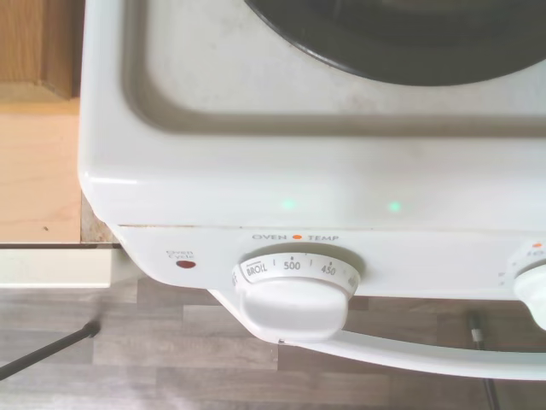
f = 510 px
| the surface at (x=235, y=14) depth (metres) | 0.211 |
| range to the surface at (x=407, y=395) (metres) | 1.071 |
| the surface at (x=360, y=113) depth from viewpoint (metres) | 0.209 |
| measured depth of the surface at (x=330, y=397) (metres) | 1.070 |
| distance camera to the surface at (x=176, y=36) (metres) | 0.210 |
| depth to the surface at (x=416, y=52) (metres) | 0.208 |
